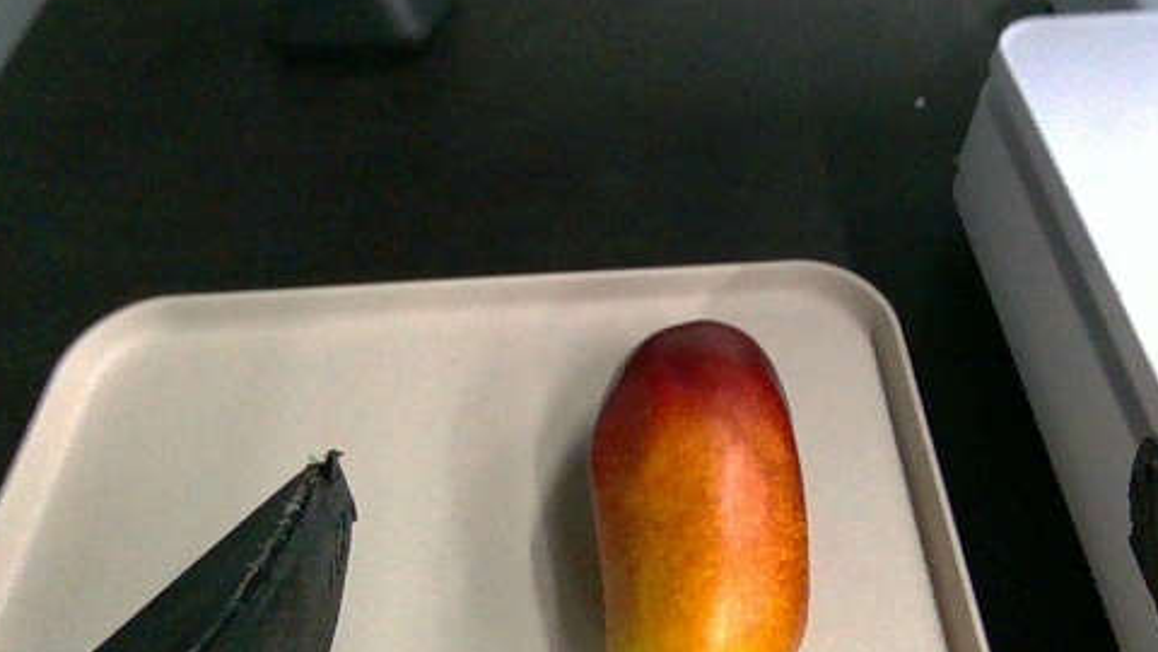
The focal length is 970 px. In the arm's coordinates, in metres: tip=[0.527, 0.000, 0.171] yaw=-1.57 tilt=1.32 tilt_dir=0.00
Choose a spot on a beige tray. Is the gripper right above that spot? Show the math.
Beige tray: pixel (454, 353)
Spot straight below the gripper: below the picture
Gap right in the picture ≈ -0.084 m
Gap up in the picture ≈ 0.171 m
Picture right, in the arm's axes = (cos(yaw), sin(yaw)) = (cos(-1.57), sin(-1.57)) = (0.001, -1.000)
Picture up, in the arm's axes = (-sin(yaw), cos(yaw)) = (1.000, 0.001)
Move = gap right × picture right + gap up × picture up = -0.084 × (0.001, -1.000) + 0.171 × (1.000, 0.001) = (0.171, 0.084) m
Target = tip + move = (0.527, 0.000) + (0.171, 0.084) = (0.698, 0.084) m
Length of the move = √(0.171² + 0.084²) = 0.191 m
Lined up (within 0.02 m)? 0.191 ≥ 0.02, so no
